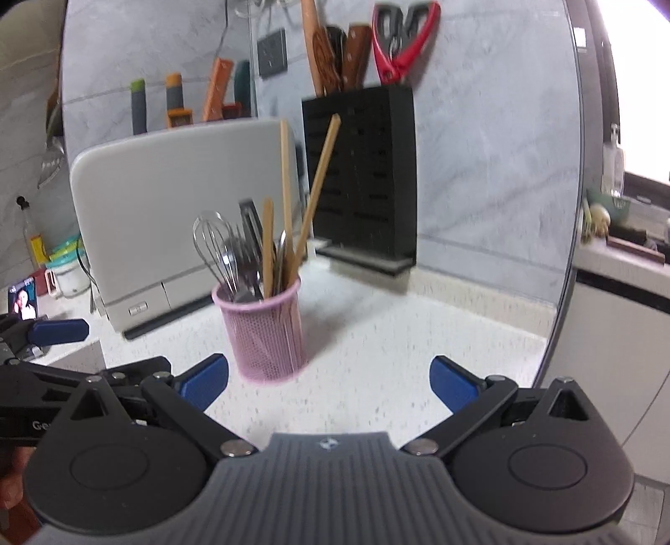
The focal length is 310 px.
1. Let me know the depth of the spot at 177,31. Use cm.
40.6 cm
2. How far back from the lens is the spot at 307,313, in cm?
43.8 cm
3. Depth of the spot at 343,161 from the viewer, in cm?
41.2 cm
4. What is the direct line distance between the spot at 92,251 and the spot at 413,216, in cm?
44.0 cm
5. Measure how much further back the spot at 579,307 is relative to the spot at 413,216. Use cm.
24.1 cm
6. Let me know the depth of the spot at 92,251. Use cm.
32.8 cm
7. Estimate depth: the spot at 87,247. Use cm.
32.1 cm
